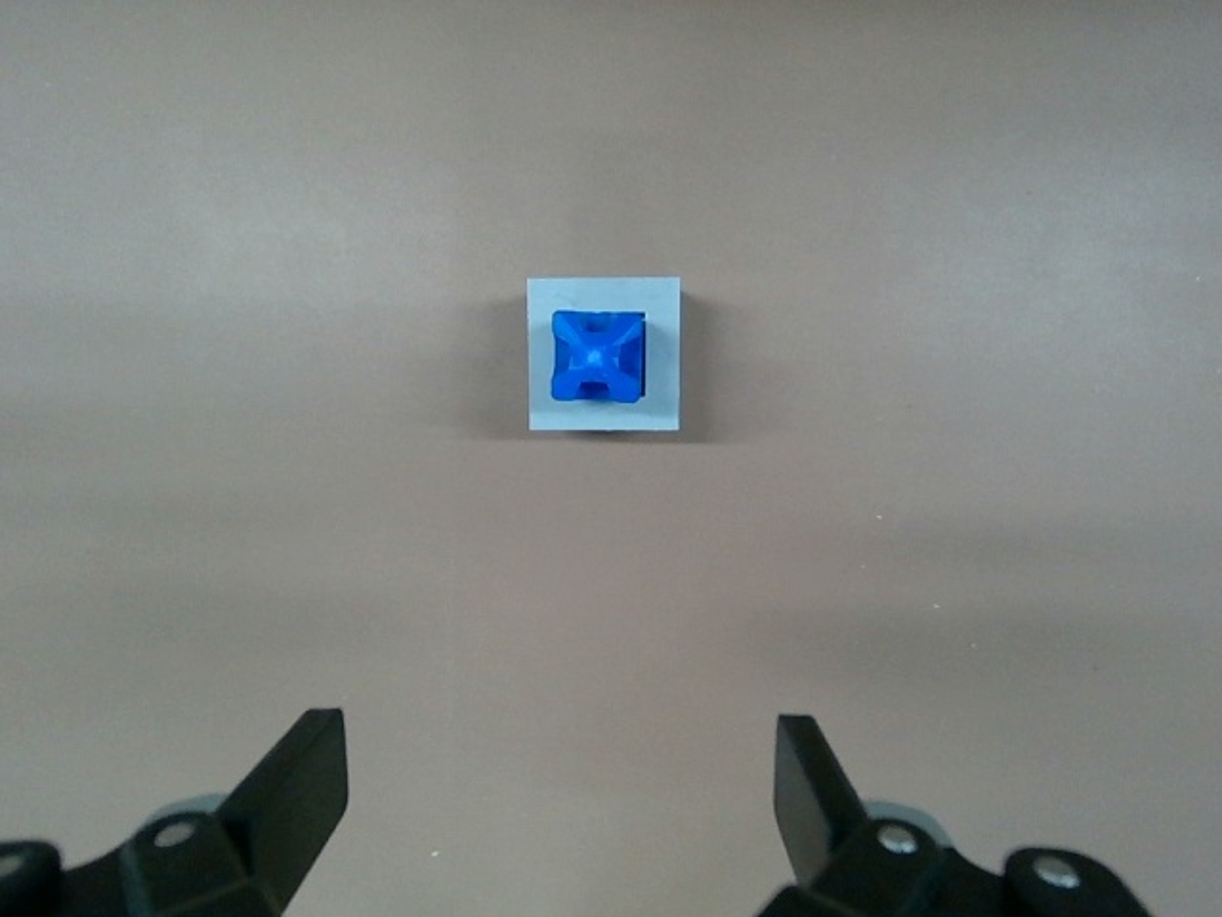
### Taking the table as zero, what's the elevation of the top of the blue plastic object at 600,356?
9 cm

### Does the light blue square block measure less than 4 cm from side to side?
No

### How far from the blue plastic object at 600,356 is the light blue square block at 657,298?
5 cm

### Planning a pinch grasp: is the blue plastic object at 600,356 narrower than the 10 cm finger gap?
Yes

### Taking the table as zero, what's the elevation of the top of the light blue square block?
8 cm

